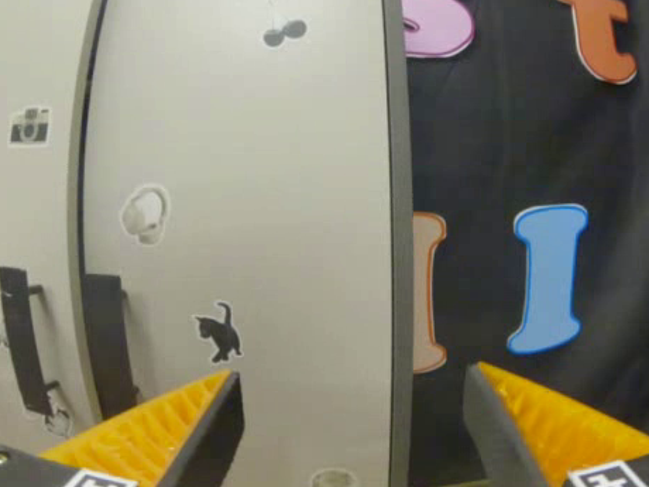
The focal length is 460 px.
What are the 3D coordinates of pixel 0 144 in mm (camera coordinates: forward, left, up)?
(319, 290, 87)

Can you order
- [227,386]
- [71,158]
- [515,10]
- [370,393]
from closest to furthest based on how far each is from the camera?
[227,386] < [71,158] < [370,393] < [515,10]

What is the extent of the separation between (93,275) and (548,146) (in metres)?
0.749

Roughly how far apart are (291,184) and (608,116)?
71.1 centimetres

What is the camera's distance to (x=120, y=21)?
13.06 inches

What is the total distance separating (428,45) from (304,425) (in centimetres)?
67.0

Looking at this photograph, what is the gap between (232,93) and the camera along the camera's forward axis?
34.7cm

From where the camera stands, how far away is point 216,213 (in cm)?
36.1

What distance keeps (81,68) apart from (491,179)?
67.1 centimetres

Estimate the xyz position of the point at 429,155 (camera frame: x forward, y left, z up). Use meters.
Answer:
(0.740, -0.179, 0.167)

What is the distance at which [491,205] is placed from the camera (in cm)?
76.9

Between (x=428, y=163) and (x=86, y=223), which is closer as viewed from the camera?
(x=86, y=223)

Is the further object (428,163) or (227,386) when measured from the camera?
(428,163)

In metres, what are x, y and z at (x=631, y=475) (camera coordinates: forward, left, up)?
(0.067, -0.062, -0.058)

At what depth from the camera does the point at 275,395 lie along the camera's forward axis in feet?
1.265

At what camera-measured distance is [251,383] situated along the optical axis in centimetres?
38.3

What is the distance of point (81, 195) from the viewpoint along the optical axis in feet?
1.155

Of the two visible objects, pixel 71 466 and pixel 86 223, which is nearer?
pixel 71 466

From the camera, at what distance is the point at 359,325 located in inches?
14.90

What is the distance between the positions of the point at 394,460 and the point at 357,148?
0.339 m

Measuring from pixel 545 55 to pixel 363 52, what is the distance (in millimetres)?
542

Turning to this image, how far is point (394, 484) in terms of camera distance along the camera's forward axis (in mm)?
405

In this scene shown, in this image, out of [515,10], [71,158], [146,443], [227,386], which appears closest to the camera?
[146,443]
